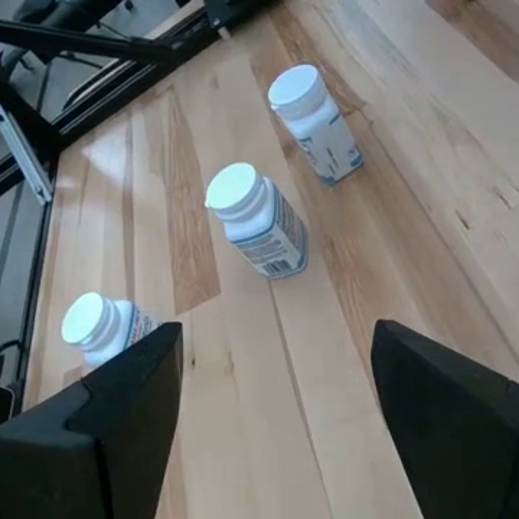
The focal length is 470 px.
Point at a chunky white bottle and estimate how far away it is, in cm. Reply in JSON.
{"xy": [303, 103], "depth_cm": 33.0}
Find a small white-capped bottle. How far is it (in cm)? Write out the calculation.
Position in the image: (107, 325)
Opposite edges: (80, 350), (128, 302)
Apparent size = sqrt((128 - 80)**2 + (350 - 302)**2) = 68 px
True size ~ 4.7 cm
Distance = focal length * true size / apparent size = 470 * 4.7 / 68 = 32.5 cm
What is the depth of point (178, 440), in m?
0.335
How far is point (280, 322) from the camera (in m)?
0.341
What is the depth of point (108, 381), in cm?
7.4
